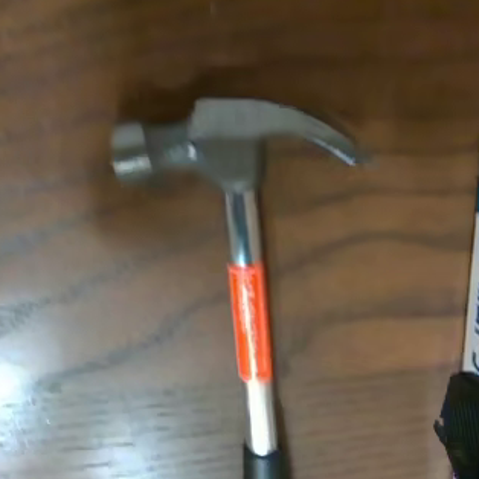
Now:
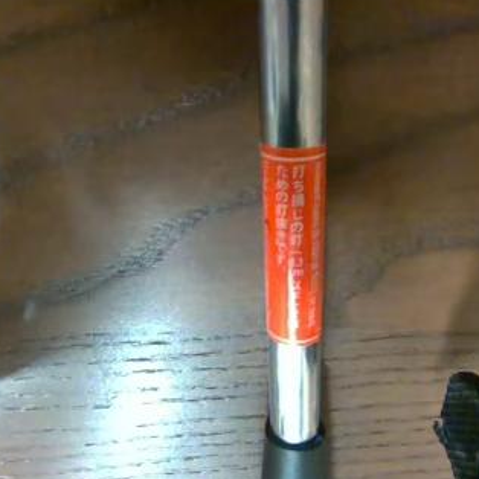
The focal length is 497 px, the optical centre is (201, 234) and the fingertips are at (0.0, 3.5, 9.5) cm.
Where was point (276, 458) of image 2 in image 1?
[251, 466]
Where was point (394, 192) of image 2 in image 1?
[310, 288]
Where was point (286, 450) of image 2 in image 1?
[257, 459]
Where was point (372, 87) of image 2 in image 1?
[287, 230]
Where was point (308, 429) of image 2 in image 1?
[271, 444]
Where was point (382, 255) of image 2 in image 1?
[308, 328]
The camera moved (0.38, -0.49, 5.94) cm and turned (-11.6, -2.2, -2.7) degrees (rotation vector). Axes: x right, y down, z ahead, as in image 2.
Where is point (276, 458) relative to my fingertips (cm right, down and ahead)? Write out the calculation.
Same point in image 1: (251, 466)
Lens distortion: small
With the camera's turn undone = (251, 466) rotated by (11.6, 2.2, 2.7) degrees = (258, 356)
Parallax in y = 356 − 458 = -102 px
Pixels from centre = 356 − 234 = 122 px
Depth = (focal length × move down − pixels from centre × move ahead) ÷ parallax = (497 × (-0.49) − 122 × 5.94) ÷ (-102) = (-243.53 − 724.68) ÷ (-102) = -968.21 ÷ (-102) = 9.5 cm
Right of the camera = (x − centre x) × depth ÷ focal length = (276 − 201) × 9.5 ÷ 497 = 1.4 cm
Down from the camera = (y − centre y) × depth ÷ focal length = (458 − 234) × 9.5 ÷ 497 = 4.3 cm
Offset = (right, down, depth) − fingertips = (1.4, 4.3, 9.5) − (0.0, 3.5, 9.5) = (1.4, 0.8, 0.0) cm
Between the fingers? yes
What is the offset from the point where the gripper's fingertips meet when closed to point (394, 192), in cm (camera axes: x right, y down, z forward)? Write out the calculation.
Same point in image 1: (310, 288)
Lens distortion: small
With the camera's turn undone = (310, 288) rotated by (11.6, 2.2, 2.7) degrees = (330, 193)
Parallax in x = 330 − 394 = -64 px
Pixels from centre = 330 − 201 = 129 px
Depth = (focal length × move right − pixels from centre × move ahead) ÷ parallax = (497 × 0.38 − 129 × 5.94) ÷ (-64) = (188.86 − 766.26) ÷ (-64) = -577.4 ÷ (-64) = 9.0 cm
Right of the camera = (x − centre x) × depth ÷ focal length = (394 − 201) × 9.0 ÷ 497 = 3.5 cm
Down from the camera = (y − centre y) × depth ÷ focal length = (192 − 234) × 9.0 ÷ 497 = -0.8 cm
Offset = (right, down, depth) − fingertips = (3.5, -0.8, 9.0) − (0.0, 3.5, 9.5) = (3.5, -4.3, -0.5) cm
Between the fingers? no
